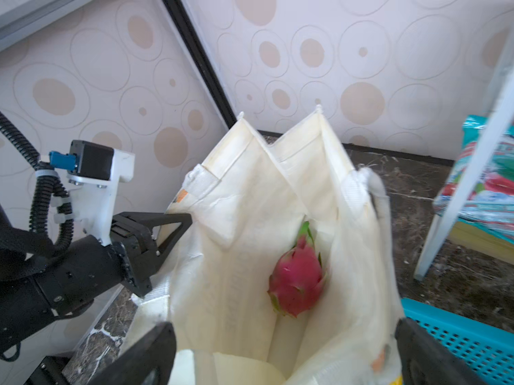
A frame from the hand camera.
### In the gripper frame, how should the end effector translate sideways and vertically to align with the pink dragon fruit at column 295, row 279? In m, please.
right by 0.018 metres and down by 0.181 metres

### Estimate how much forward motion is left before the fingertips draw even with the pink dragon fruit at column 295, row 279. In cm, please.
21.4 centimetres

